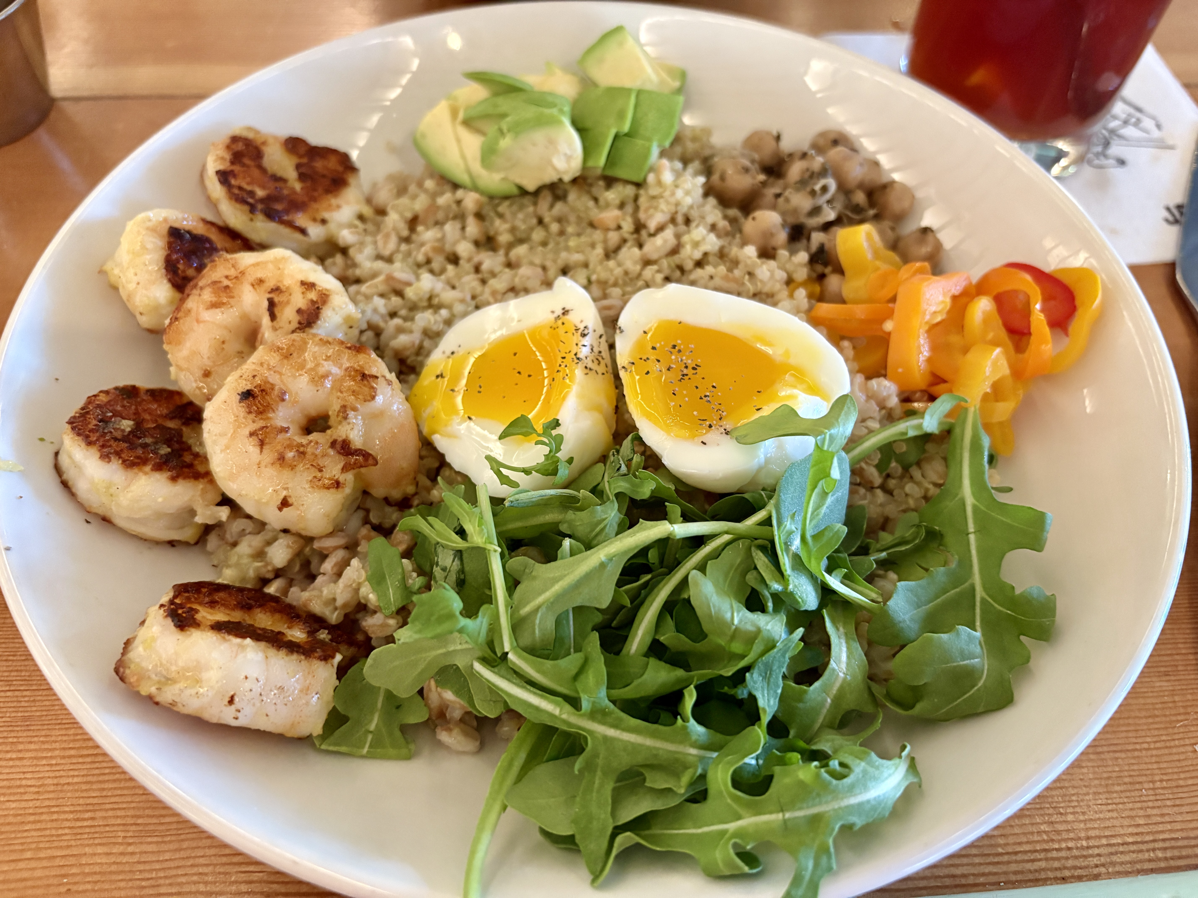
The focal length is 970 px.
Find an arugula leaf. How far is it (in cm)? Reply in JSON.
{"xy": [965, 595], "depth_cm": 19.2}
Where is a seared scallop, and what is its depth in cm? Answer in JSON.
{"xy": [238, 659], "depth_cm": 17.7}
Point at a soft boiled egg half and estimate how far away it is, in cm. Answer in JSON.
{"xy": [721, 382], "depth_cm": 22.2}
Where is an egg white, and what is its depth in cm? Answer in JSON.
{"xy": [719, 447], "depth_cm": 20.9}
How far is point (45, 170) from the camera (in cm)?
29.2
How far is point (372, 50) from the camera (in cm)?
27.5
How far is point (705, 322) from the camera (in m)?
0.228
